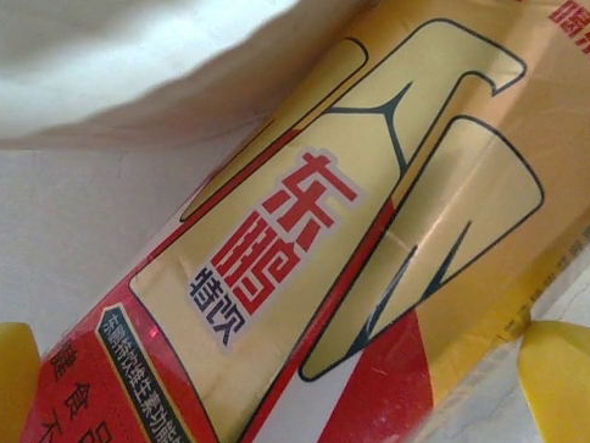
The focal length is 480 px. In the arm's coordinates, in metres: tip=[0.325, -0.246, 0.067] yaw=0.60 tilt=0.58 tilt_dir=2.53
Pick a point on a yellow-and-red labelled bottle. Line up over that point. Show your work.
Yellow-and-red labelled bottle: pixel (483, 117)
Spot straight below the gripper: (278, 348)
Error right in the picture ≈ 0.036 m
Error up in the picture ≈ 0.040 m
Picture right, in the arm's axes = (cos(yaw), sin(yaw)) = (cos(0.60), sin(0.60)) = (0.825, 0.565)
Picture up, in the arm's axes = (-sin(yaw), cos(yaw)) = (-0.565, 0.825)
Move = error right × picture right + error up × picture up = 0.036 × (0.825, 0.565) + 0.040 × (-0.565, 0.825) = (0.007, 0.053) m
Target = tip + move = (0.325, -0.246) + (0.007, 0.053) = (0.332, -0.193) m
Length of the move = √(0.007² + 0.053²) = 0.053 m
Already lined up (within 0.02 m)? 0.053 ≥ 0.02, so no
